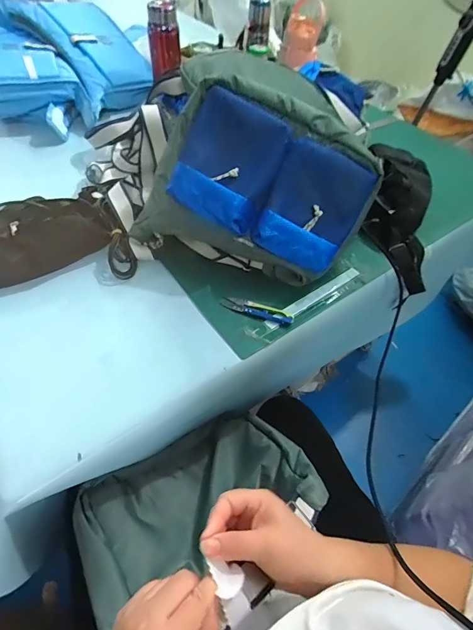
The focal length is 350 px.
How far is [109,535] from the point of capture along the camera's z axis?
0.458 meters

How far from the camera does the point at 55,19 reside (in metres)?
0.901

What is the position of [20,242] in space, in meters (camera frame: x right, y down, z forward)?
(-0.343, -0.115, 0.554)

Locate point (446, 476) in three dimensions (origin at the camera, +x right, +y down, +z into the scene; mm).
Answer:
(439, 338, 728)

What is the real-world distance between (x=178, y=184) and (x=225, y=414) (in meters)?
0.424

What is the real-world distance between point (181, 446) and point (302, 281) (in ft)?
1.187

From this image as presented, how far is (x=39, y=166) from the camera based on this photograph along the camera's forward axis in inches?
32.15

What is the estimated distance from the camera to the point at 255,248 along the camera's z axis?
569 mm

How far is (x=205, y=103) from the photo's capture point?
1.748ft

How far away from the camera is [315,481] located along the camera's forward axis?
45.4cm

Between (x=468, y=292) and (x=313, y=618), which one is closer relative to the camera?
(x=313, y=618)

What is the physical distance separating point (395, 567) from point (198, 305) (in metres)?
0.414

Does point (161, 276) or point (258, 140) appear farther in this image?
point (161, 276)

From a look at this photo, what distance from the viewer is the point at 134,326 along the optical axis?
566 mm

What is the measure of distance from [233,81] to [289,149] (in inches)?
5.26

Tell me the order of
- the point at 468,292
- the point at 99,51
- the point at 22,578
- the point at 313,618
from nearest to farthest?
1. the point at 313,618
2. the point at 22,578
3. the point at 99,51
4. the point at 468,292

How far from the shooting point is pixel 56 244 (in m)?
0.578

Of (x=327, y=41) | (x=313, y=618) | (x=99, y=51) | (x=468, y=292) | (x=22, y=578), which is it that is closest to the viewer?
(x=313, y=618)

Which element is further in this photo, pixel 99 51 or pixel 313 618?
pixel 99 51

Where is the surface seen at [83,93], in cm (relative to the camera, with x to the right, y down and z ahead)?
(-37.1, -54.0, 84.9)

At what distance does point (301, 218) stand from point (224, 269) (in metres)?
0.157

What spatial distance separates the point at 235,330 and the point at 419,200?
1.489 ft

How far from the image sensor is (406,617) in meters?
0.263
